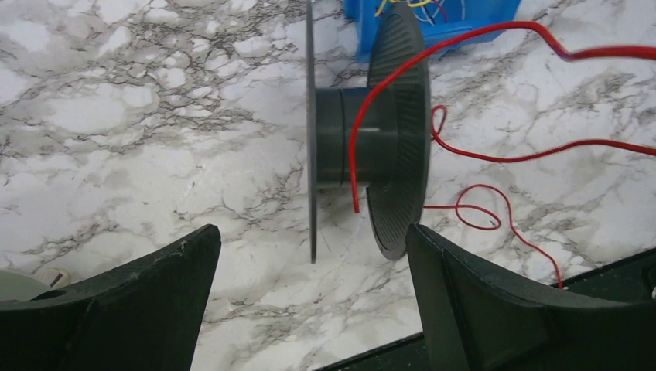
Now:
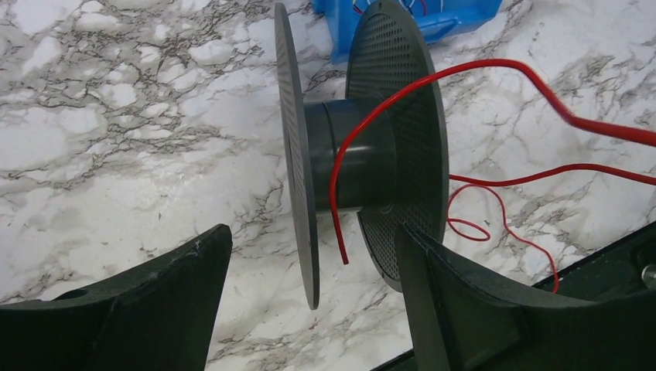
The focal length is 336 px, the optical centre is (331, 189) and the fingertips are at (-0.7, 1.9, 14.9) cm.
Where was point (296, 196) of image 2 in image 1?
[309, 175]
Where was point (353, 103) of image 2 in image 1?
[365, 90]
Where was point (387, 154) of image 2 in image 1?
[389, 138]
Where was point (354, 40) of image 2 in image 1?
[375, 41]
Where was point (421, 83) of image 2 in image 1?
[413, 66]
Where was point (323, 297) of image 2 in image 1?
[330, 275]
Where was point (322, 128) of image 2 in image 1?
[334, 109]
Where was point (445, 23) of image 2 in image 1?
[461, 31]
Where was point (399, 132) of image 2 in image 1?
[402, 120]
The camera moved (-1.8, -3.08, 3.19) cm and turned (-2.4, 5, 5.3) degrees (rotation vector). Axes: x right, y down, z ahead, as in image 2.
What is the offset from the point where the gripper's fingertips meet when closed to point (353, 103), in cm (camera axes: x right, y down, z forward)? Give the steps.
Match in image 1: (365, 90)
Lens distortion: small
Corrected for the turn = (365, 90) rotated by (2.4, -5, -5.3) degrees = (326, 74)
Parallax in y = 74 - 103 = -29 px
Pixels from centre = 74 - 189 = -115 px
Depth = (focal length × move down - pixels from centre × move ahead) / parallax = (336 × (-3.08) - (-115) × 3.19) / (-29) = (-1034.88 - (-366.85)) / (-29) = -668.03 / (-29) = 23.0 cm
Right of the camera = (x - centre x) × depth / focal length = (353 - 331) × 23.0 / 336 = 1.5 cm
Down from the camera = (y - centre y) × depth / focal length = (103 - 189) × 23.0 / 336 = -5.9 cm
From the fingertips = (right, down, depth) - fingertips = (1.5, -5.9, 23.0) - (-0.7, 1.9, 14.9) = (2.2, -7.8, 8.1) cm
If I closed now, would that point be between the fingertips? no
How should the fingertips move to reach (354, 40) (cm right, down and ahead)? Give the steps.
Match in image 1: (375, 41)
Lens distortion: small
Corrected for the turn = (375, 41) rotated by (2.4, -5, -5.3) degrees = (331, 23)
Parallax in x = 331 - 354 = -23 px
Pixels from centre = 331 - 331 = 0 px
Depth = (focal length × move right - pixels from centre × move ahead) / parallax = (336 × (-1.8) - 0 × 3.19) / (-23) = (-604.8 - 0) / (-23) = -604.8 / (-23) = 26.3 cm
Right of the camera = (x - centre x) × depth / focal length = (354 - 331) × 26.3 / 336 = 1.8 cm
Down from the camera = (y - centre y) × depth / focal length = (40 - 189) × 26.3 / 336 = -11.7 cm
From the fingertips = (right, down, depth) - fingertips = (1.8, -11.7, 26.3) - (-0.7, 1.9, 14.9) = (2.5, -13.6, 11.4) cm
If I closed now, would that point be between the fingertips? no
